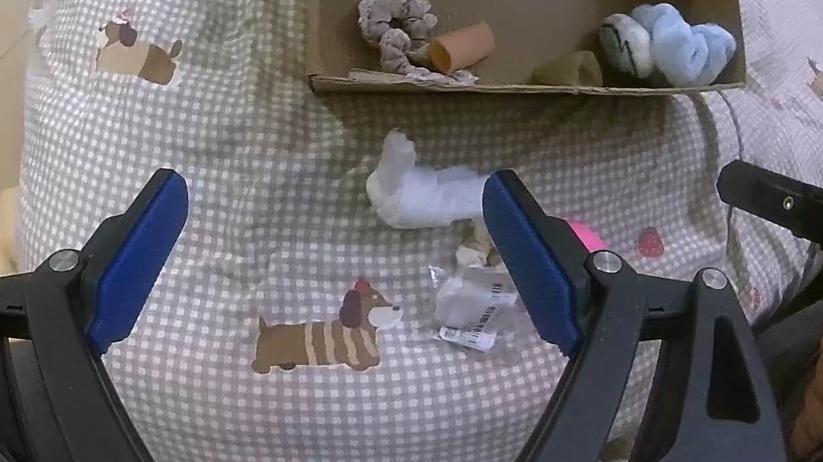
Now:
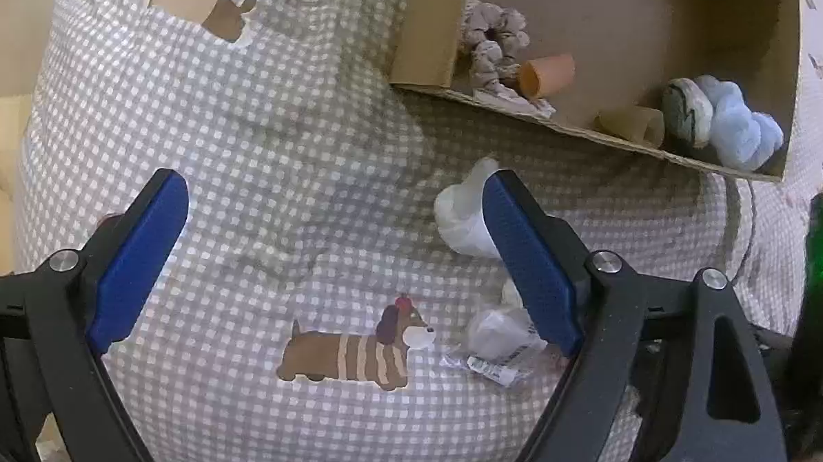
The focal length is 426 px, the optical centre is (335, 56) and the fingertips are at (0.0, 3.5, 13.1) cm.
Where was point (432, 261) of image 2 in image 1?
[382, 242]
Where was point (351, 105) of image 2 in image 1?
[271, 114]
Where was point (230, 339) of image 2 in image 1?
[206, 342]
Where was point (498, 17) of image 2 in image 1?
[401, 6]
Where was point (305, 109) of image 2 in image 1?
[232, 127]
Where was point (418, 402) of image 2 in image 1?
[395, 378]
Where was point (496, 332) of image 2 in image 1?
[456, 297]
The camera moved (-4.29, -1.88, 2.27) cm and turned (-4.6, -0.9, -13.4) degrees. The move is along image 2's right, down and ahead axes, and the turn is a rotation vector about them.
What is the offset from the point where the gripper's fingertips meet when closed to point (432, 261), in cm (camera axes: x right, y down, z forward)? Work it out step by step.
In image 1: (382, 242)
Lens distortion: too large to triangulate
Estimated depth ≈ 19.2 cm
Right of the camera ≈ 4.9 cm
Down from the camera ≈ 10.3 cm
From the fingertips = (right, down, depth) − fingertips = (4.9, 10.3, 19.2) − (0.0, 3.5, 13.1) = (4.9, 6.8, 6.1) cm
If I closed now, would that point be between the fingertips? no
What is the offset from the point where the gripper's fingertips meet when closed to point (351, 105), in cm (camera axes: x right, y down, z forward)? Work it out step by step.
In image 1: (271, 114)
Lens distortion: small
With the camera's turn undone = (271, 114) rotated by (4.6, 0.9, 13.4) degrees = (271, 64)
Shift in x = 271 − 351 = -80 px
Pixels from centre = 271 − 335 = -64 px
Depth = (focal length × move right − pixels from centre × move ahead) ÷ shift = (426 × (-4.29) − (-64) × 2.27) ÷ (-80) = (-1827.54 − (-145.28)) ÷ (-80) = -1682.26 ÷ (-80) = 21.0 cm
Right of the camera = (x − centre x) × depth ÷ focal length = (351 − 335) × 21.0 ÷ 426 = 0.8 cm
Down from the camera = (y − centre y) × depth ÷ focal length = (105 − 56) × 21.0 ÷ 426 = 2.4 cm
From the fingertips = (right, down, depth) − fingertips = (0.8, 2.4, 21.0) − (0.0, 3.5, 13.1) = (0.8, -1.1, 7.9) cm
If I closed now, would that point be between the fingertips? no
